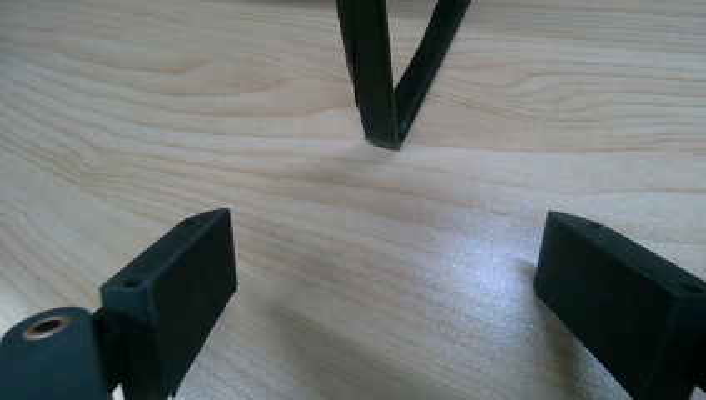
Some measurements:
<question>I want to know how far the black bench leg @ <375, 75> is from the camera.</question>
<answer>approx. 13.4 cm</answer>
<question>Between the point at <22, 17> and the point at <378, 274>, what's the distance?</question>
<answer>approx. 40.4 cm</answer>
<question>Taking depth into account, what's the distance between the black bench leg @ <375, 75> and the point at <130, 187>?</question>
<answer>approx. 14.3 cm</answer>
